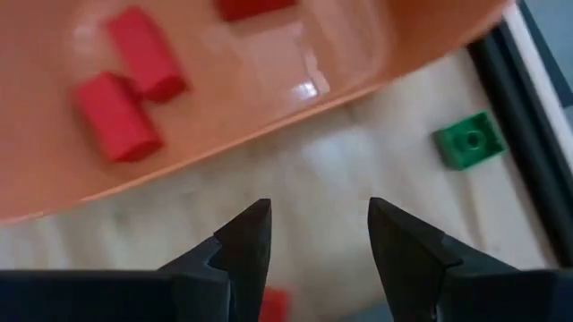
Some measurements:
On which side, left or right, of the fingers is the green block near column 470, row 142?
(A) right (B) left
(A)
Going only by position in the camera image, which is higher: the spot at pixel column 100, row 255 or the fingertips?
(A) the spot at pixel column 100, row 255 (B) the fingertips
(B)
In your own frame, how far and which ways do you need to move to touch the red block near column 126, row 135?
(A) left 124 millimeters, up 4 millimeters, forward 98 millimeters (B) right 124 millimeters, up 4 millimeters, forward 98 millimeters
(A)
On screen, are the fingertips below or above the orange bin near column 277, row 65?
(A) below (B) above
(A)
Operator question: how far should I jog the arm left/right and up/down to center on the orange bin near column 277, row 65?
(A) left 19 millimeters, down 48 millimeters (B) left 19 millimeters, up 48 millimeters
(B)
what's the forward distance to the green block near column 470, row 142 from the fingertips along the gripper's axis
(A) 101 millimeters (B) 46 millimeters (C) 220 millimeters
(A)
